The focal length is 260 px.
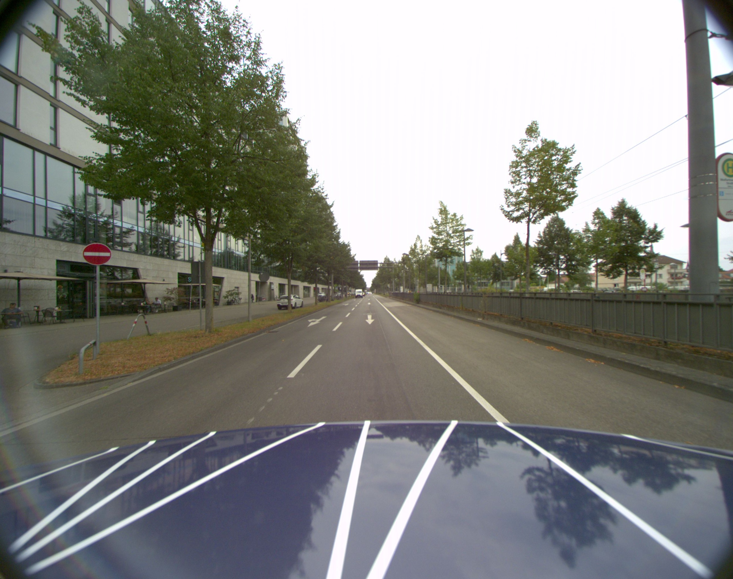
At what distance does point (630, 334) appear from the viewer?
521cm

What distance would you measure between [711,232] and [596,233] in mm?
17970

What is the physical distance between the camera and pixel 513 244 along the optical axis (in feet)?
158

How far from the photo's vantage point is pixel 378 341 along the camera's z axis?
8.52 m

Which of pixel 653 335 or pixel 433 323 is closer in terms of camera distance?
pixel 653 335

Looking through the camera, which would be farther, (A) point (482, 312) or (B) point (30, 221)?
(B) point (30, 221)

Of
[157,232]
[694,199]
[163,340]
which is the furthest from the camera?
[157,232]

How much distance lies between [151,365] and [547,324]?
1055cm

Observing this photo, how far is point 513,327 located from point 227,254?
35.8 metres

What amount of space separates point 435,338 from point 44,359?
1199 centimetres

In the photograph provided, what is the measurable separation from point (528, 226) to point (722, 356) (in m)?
6.19

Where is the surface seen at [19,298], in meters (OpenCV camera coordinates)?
(-18.88, 0.32, 13.94)

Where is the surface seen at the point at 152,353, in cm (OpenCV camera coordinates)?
(-616, 175, 735)

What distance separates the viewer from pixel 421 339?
885 centimetres

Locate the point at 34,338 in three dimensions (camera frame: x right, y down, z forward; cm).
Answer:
(-1410, 194, 1087)

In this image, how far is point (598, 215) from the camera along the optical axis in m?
18.8

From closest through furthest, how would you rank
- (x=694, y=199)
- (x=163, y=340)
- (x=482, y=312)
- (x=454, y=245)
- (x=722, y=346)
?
(x=722, y=346) < (x=694, y=199) < (x=163, y=340) < (x=482, y=312) < (x=454, y=245)

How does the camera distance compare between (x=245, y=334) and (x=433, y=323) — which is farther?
(x=433, y=323)

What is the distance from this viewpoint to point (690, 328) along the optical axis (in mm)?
4181

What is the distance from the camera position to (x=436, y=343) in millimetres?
8035

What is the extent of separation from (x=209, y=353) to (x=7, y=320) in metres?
13.6

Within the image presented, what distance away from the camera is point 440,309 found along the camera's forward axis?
728 inches

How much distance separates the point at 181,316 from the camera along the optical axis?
2021 cm
